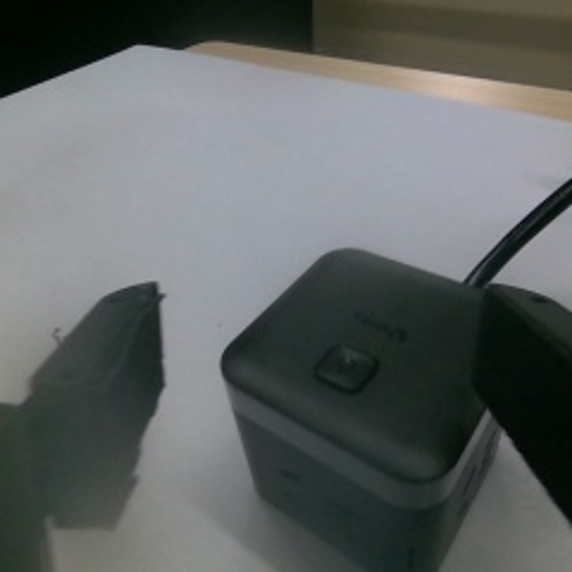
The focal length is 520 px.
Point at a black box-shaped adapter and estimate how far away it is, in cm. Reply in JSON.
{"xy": [370, 432], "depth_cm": 10.5}
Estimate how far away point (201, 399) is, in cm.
18.9
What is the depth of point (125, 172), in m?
0.338
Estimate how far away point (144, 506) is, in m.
0.160
